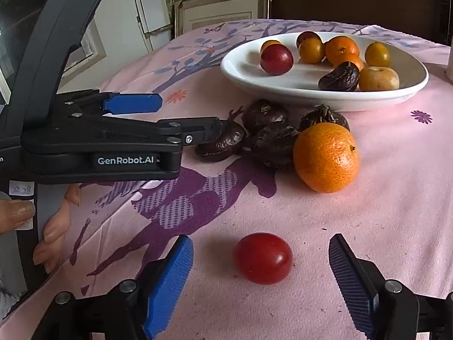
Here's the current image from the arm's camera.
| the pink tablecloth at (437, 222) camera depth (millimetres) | 133 |
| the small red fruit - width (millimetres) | 31 |
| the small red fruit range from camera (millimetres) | 116 |
